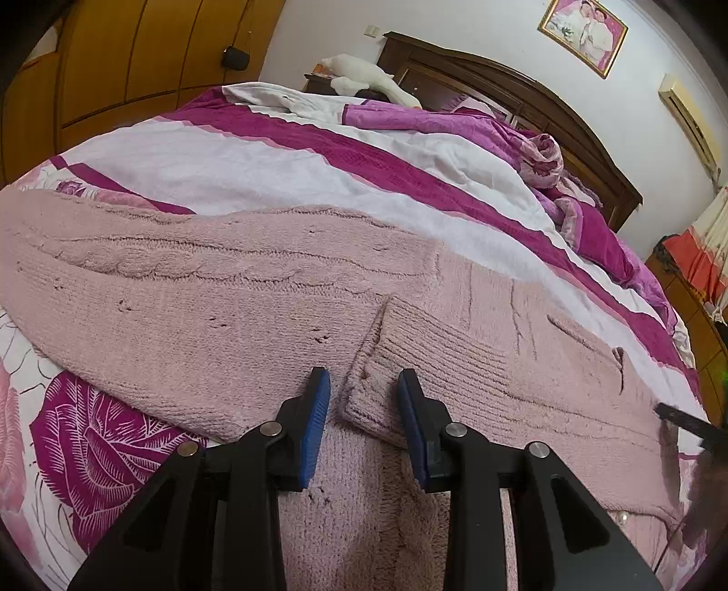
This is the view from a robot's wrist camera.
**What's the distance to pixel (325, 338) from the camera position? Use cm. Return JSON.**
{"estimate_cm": 12.3}

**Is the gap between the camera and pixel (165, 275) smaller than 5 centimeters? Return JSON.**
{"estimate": false}

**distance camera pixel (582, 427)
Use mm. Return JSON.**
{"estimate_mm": 140}

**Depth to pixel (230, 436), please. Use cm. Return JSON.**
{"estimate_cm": 8.0}

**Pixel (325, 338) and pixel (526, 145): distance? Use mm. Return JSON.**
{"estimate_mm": 661}

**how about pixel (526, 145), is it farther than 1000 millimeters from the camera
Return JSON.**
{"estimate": false}

